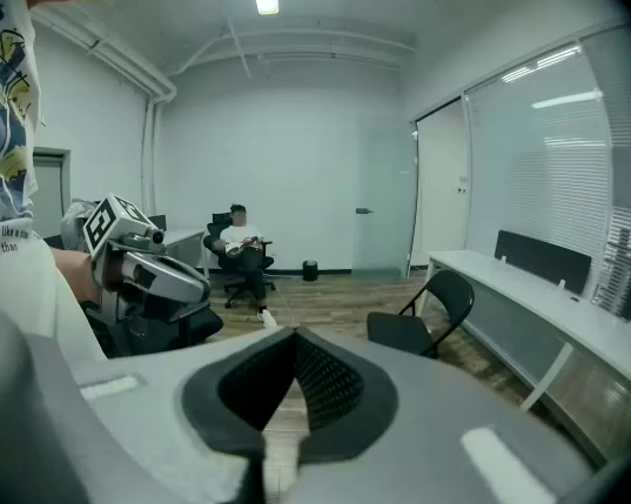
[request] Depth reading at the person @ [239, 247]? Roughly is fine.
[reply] about 1.6 meters
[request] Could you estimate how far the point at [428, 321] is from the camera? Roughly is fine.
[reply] about 1.7 meters
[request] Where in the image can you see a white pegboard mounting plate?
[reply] white pegboard mounting plate not found
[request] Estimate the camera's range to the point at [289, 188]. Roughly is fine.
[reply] about 2.3 meters
